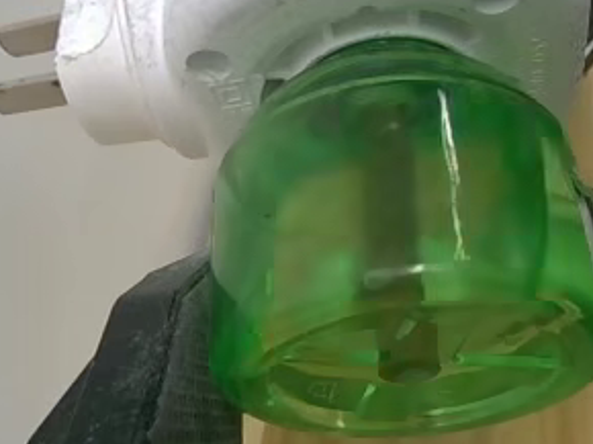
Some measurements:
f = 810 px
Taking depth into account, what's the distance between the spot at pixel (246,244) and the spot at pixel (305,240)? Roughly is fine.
8 mm
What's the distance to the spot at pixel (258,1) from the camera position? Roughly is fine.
That's 89 mm.
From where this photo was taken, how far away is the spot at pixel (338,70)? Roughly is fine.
About 87 mm from the camera.
